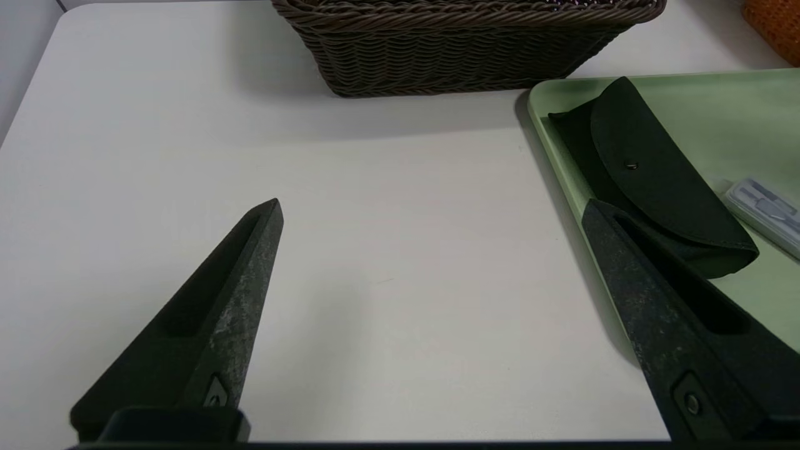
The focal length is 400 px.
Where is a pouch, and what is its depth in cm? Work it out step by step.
Location: (650, 180)
Opposite edges: (585, 104), (718, 277)
Size in pixels = √((718 − 585)² + (277 − 104)²) = 218 px
True size ≈ 16.2 cm
Depth = focal length × true size / size in pixels = 400 × 16.2 / 218 = 29.7 cm
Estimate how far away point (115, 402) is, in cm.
6.1
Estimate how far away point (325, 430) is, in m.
0.224
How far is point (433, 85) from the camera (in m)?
0.357
